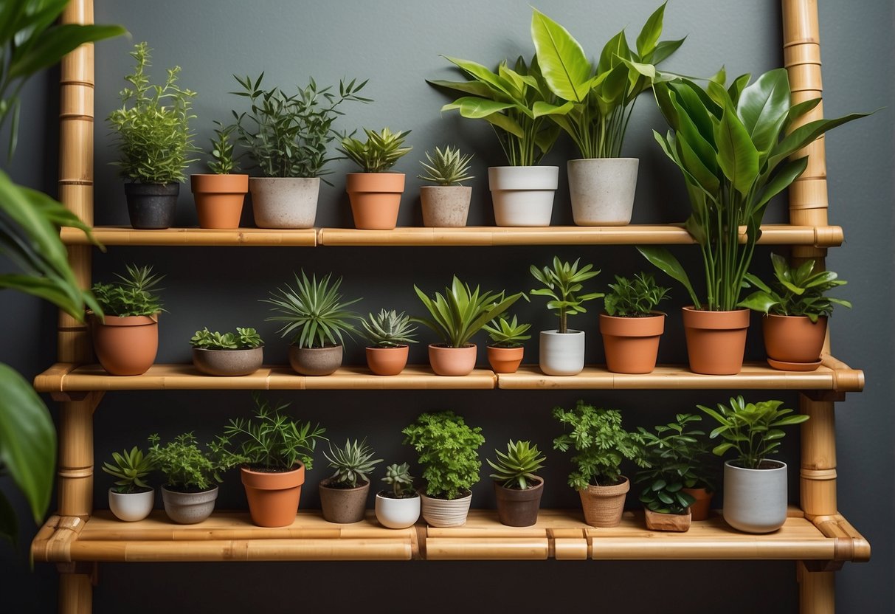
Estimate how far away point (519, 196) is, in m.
2.150
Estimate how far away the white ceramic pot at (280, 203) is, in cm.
209.6
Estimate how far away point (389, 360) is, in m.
2.127
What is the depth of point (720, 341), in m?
2.107
